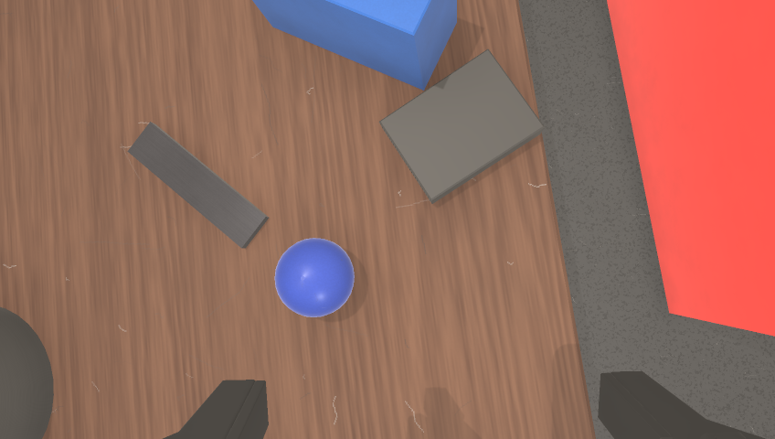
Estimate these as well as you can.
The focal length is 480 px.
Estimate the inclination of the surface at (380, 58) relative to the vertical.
~0 deg.
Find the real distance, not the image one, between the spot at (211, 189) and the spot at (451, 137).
~14 cm.
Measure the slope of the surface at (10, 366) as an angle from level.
~90 deg.
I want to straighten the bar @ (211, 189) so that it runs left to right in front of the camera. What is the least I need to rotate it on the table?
~38 deg.
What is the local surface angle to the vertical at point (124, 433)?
~90 deg.
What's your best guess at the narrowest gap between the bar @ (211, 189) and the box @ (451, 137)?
~8 cm.
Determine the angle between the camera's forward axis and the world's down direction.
~10 deg.
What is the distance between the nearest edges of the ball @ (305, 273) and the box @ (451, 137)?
~5 cm.
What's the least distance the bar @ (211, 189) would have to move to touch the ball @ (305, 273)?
~3 cm.
